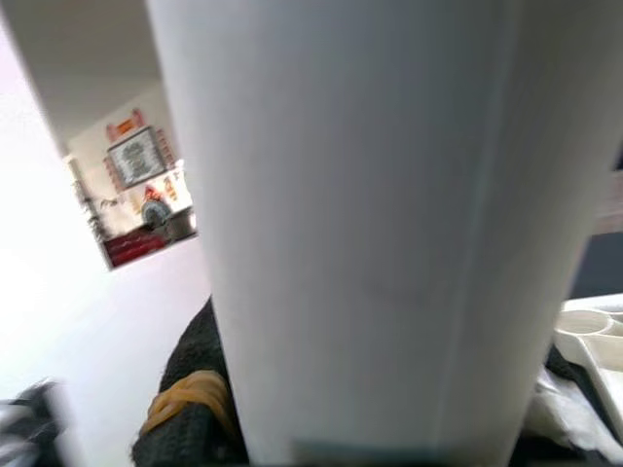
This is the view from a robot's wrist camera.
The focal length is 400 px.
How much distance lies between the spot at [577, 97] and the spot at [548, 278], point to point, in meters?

0.020 m

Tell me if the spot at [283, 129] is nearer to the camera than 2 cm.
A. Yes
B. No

B

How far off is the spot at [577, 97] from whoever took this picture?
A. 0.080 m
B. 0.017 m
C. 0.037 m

C

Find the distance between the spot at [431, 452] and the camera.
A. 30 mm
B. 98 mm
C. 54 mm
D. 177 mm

C

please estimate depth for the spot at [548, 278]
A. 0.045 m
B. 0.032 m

A

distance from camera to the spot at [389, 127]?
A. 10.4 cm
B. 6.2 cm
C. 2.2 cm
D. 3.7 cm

D

